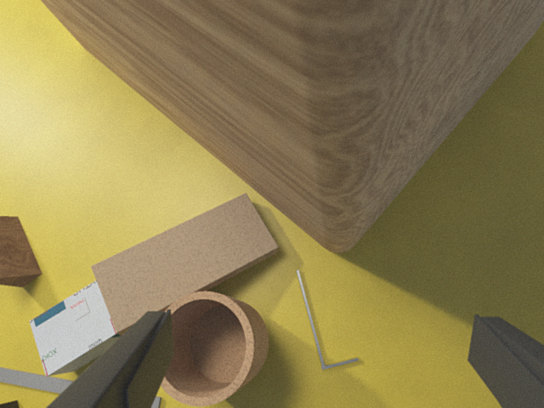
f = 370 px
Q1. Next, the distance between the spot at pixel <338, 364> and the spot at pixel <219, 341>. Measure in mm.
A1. 90 millimeters

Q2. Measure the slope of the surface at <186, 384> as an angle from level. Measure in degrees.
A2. 89 degrees

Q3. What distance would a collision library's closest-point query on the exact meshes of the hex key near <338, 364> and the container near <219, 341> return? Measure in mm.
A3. 33 millimeters

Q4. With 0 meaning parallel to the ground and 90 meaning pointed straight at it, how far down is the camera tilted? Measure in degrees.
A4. 70 degrees

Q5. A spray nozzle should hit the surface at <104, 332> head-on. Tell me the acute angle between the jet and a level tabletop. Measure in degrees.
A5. 90 degrees

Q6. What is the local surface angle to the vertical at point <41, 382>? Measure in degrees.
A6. 90 degrees

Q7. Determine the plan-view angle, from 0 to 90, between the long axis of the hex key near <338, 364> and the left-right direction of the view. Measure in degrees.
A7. 76 degrees

